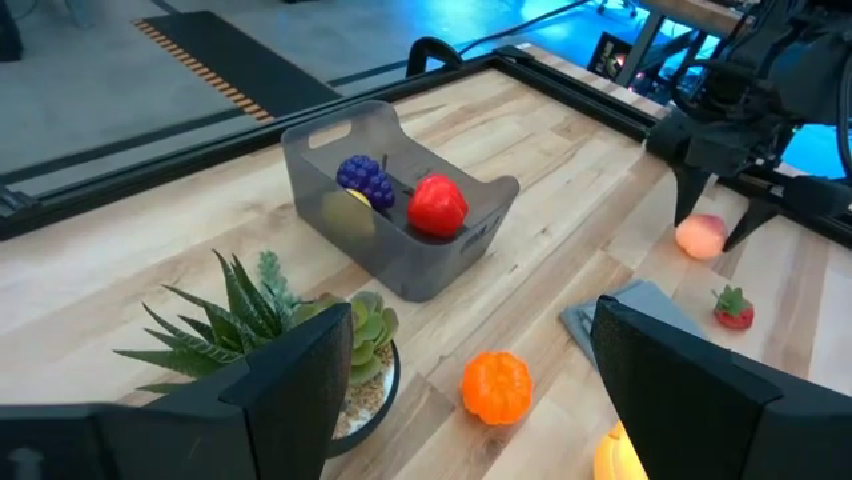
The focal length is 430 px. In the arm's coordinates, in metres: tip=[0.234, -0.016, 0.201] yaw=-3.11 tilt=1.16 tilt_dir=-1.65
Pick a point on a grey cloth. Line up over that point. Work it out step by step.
Grey cloth: at (640, 294)
Where the gripper would land: below the picture
Error right in the picture ≈ 0.246 m
Error up in the picture ≈ 0.200 m
Picture right, in the arm's axes = (cos(yaw), sin(yaw)) = (cos(-3.11), sin(-3.11)) = (-1.000, -0.032)
Picture up, in the arm's axes = (-sin(yaw), cos(yaw)) = (0.032, -1.000)
Move = error right * picture right + error up * picture up = 0.246 * (-1.000, -0.032) + 0.200 * (0.032, -1.000) = (-0.240, -0.208) m
Goal = tip + move = (0.234, -0.016) + (-0.240, -0.208) = (-0.006, -0.224) m
Length of the move = sqrt((-0.240)^2 + (-0.208)^2) = 0.318 m
Lined up already (within 0.02 m)? 0.318 >= 0.02, so no
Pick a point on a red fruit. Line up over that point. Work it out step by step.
Red fruit: at (735, 308)
Where the gripper would land: below the picture
Error right in the picture ≈ 0.334 m
Error up in the picture ≈ 0.186 m
Picture right, in the arm's axes = (cos(yaw), sin(yaw)) = (cos(-3.11), sin(-3.11)) = (-1.000, -0.032)
Picture up, in the arm's axes = (-sin(yaw), cos(yaw)) = (0.032, -1.000)
Move = error right * picture right + error up * picture up = 0.334 * (-1.000, -0.032) + 0.186 * (0.032, -1.000) = (-0.328, -0.197) m
Goal = tip + move = (0.234, -0.016) + (-0.328, -0.197) = (-0.094, -0.213) m
Length of the move = sqrt((-0.328)^2 + (-0.197)^2) = 0.383 m
Lined up already (within 0.02 m)? 0.383 >= 0.02, so no
